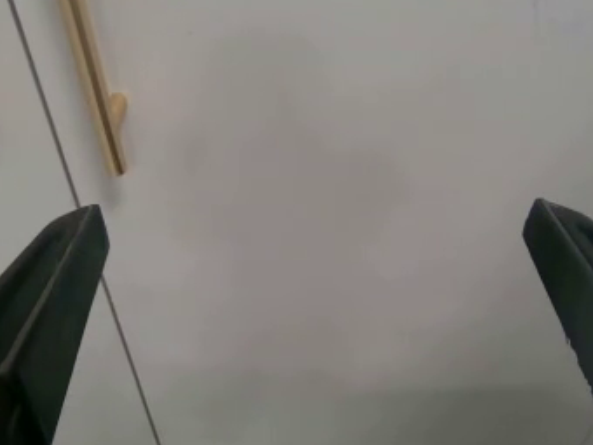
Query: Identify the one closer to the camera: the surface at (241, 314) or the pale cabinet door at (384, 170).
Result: pale cabinet door at (384, 170)
